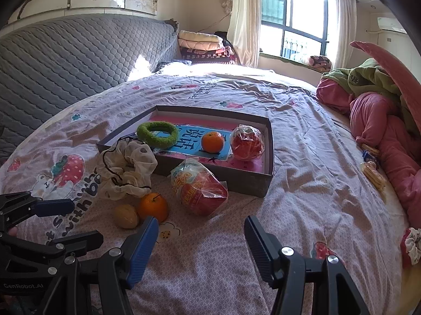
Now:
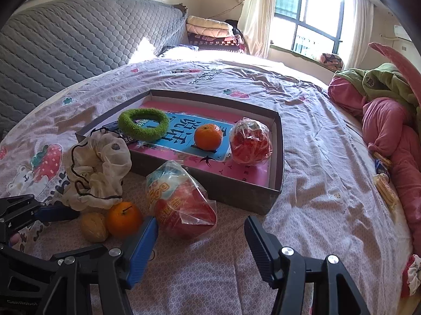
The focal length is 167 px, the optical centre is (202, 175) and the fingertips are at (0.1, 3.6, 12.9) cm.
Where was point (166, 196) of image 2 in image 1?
[190, 181]
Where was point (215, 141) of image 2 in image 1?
[218, 145]
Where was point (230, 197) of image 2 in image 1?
[235, 184]
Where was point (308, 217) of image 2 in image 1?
[300, 198]
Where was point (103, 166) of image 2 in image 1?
[135, 165]
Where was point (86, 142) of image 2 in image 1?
[114, 148]
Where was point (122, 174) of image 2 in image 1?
[150, 171]
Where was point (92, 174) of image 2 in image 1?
[124, 172]
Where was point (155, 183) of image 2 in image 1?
[180, 173]
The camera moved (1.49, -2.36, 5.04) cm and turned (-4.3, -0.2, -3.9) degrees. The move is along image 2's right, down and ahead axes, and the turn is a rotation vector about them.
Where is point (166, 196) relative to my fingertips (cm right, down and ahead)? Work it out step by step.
Same point in image 1: (190, 181)
Lens distortion: small
Corrected for the turn = (190, 181) rotated by (4.3, 0.2, 3.9) degrees = (191, 168)
Parallax in y = 168 - 196 = -28 px
Pixels from centre = 168 - 175 = -7 px
Depth = (focal length * move down - pixels from centre * move ahead) / parallax = (167 * (-2.36) - (-7) * 5.04) / (-28) = (-394.12 - (-35.28)) / (-28) = -358.84 / (-28) = 12.8 cm
Right of the camera = (x - centre x) * depth / focal length = (166 - 202) * 12.8 / 167 = -2.8 cm
Down from the camera = (y - centre y) * depth / focal length = (196 - 175) * 12.8 / 167 = 1.6 cm
Offset = (right, down, depth) - fingertips = (-2.8, 1.6, 12.8) - (0.1, 3.6, 12.9) = (-2.9, -2.0, -0.1) cm
Between the fingers? no
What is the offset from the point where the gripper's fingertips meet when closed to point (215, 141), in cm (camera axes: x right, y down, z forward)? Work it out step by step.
Same point in image 1: (218, 145)
Lens distortion: small
Corrected for the turn = (218, 145) rotated by (4.3, 0.2, 3.9) degrees = (221, 133)
Parallax in y = 133 - 141 = -8 px, too small to triangulate
Depth: about 21.2 cm
Right of the camera = (x - centre x) * depth / focal length = (215 - 202) * 21.2 / 167 = 1.7 cm
Down from the camera = (y - centre y) * depth / focal length = (141 - 175) * 21.2 / 167 = -4.3 cm
Offset = (right, down, depth) - fingertips = (1.7, -4.3, 21.2) - (0.1, 3.6, 12.9) = (1.6, -7.9, 8.3) cm
Between the fingers? no
